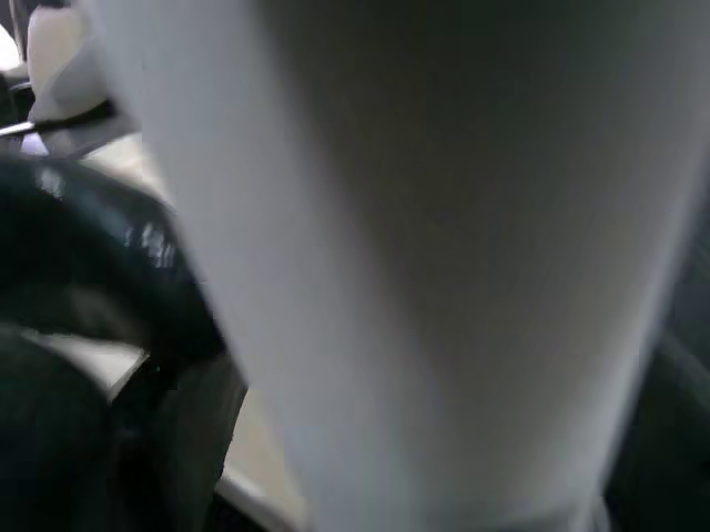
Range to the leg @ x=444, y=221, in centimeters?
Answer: 4.7 cm, roughly.
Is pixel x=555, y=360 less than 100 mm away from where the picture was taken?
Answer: Yes.
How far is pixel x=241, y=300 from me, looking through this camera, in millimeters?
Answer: 55 mm from the camera.
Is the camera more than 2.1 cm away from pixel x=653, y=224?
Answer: Yes.
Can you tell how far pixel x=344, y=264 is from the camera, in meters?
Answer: I'd say 0.051 m.
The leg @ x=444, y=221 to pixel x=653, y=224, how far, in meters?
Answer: It comes to 0.025 m.
